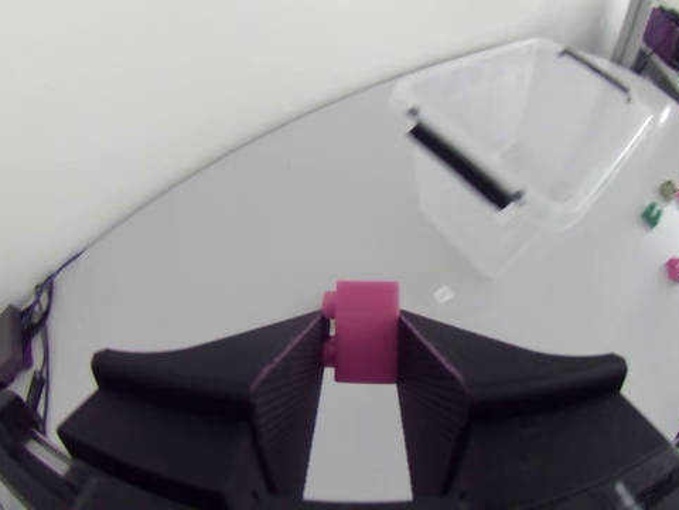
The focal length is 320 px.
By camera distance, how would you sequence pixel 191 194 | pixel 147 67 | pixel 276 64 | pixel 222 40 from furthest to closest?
pixel 191 194 > pixel 276 64 > pixel 222 40 > pixel 147 67

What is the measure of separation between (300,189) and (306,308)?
0.17 meters

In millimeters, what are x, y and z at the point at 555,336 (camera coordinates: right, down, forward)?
(240, 97, 294)

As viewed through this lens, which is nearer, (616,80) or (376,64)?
(616,80)

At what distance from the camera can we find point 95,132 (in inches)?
13.08

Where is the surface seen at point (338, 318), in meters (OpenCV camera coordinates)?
(0.000, 0.019, 0.097)

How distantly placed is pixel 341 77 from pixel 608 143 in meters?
0.44

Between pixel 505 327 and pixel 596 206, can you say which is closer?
pixel 505 327

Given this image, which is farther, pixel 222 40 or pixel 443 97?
pixel 222 40

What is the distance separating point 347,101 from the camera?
1.696ft

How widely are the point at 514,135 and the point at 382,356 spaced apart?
433 millimetres

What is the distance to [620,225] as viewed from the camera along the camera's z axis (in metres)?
0.34

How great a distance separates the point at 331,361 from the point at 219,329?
0.30 meters

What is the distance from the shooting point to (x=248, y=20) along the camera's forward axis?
340 millimetres

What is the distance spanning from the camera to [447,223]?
35.6 cm

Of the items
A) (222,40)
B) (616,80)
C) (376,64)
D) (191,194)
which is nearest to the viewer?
(616,80)

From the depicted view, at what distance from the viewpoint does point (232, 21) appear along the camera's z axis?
0.33 m

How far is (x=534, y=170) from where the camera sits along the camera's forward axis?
401 mm

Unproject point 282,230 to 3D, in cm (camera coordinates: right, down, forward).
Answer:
(-7.4, -3.1, 40.6)

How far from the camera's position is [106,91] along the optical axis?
30.2cm

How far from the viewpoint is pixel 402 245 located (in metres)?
0.37

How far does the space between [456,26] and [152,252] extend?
2.323 ft

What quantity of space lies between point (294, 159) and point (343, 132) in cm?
8.9
